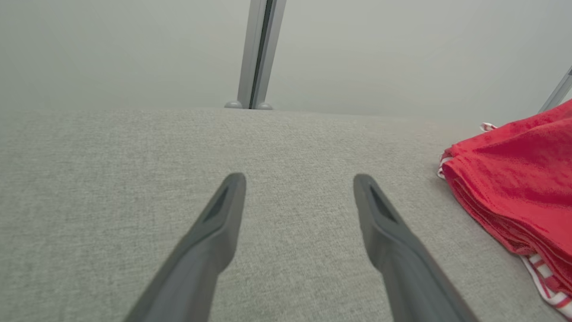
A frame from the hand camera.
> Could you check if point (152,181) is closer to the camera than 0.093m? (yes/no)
no
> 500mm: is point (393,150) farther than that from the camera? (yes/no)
no
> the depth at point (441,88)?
80.9cm
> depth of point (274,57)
62.7cm
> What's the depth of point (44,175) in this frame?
19.5cm
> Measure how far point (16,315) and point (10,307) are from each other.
0.6cm
